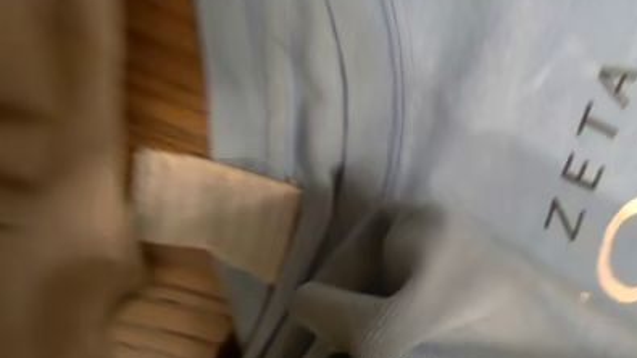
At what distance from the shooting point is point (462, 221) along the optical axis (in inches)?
6.55

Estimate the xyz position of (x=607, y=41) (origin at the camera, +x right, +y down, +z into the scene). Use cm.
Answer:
(9.3, -4.5, 16.2)

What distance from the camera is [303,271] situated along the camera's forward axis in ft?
0.51

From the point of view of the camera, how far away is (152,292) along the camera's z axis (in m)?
0.16

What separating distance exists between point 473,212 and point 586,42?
0.213 ft

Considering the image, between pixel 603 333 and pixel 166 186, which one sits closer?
pixel 166 186

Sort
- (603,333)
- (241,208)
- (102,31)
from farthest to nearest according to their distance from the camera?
(603,333), (241,208), (102,31)

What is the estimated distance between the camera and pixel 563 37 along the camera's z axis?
16.0cm

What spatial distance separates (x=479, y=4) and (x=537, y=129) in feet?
0.15

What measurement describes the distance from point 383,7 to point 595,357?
0.15m

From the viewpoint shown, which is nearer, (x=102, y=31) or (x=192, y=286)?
(x=102, y=31)

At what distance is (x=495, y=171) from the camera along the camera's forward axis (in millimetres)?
167

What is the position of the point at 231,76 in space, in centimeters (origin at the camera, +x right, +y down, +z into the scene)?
(-2.4, -2.8, 15.0)

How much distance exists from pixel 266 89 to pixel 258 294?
2.37 inches

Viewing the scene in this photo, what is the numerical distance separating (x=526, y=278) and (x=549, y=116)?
0.06 meters

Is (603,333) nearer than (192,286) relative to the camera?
No

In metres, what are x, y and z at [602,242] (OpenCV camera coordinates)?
(0.101, 0.023, 0.177)

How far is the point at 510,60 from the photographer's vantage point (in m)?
0.16

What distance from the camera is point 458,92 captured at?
0.16 metres

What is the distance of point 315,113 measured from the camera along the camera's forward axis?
153 mm

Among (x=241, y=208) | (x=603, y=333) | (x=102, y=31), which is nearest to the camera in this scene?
(x=102, y=31)

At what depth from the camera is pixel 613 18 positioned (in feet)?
0.53

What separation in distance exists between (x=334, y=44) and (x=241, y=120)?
0.03 meters
